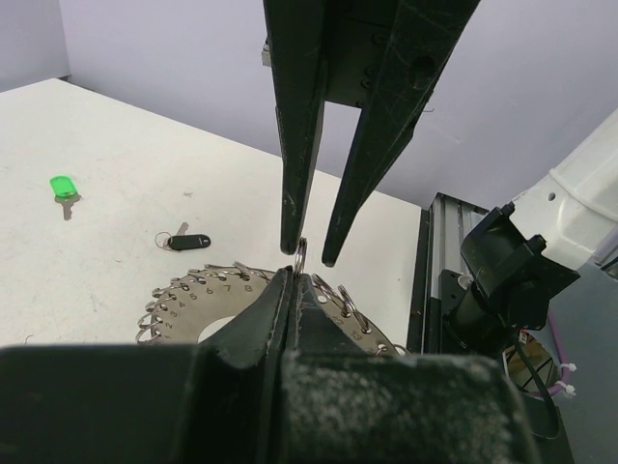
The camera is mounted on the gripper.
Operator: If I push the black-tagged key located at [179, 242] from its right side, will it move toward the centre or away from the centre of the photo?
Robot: away from the centre
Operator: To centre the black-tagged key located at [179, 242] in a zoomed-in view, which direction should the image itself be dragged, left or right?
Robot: right
